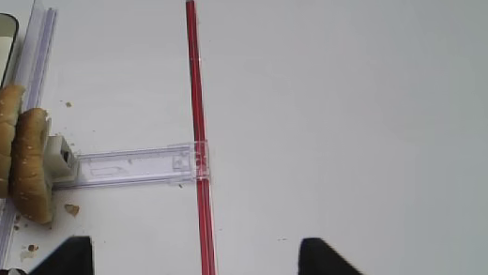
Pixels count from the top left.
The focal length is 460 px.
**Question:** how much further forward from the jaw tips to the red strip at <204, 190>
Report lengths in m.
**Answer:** 0.247 m

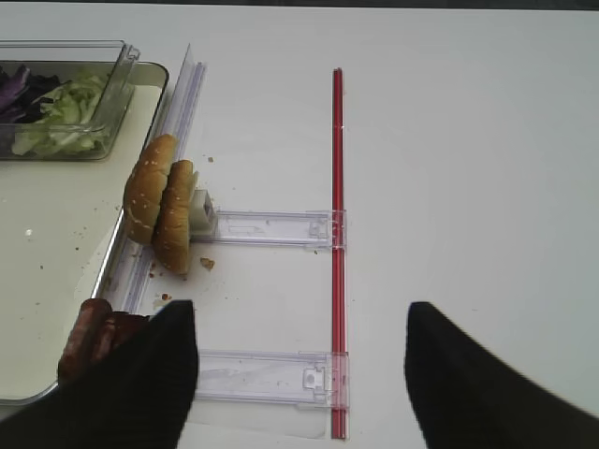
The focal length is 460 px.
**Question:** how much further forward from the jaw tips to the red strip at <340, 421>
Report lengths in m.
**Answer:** 0.138 m

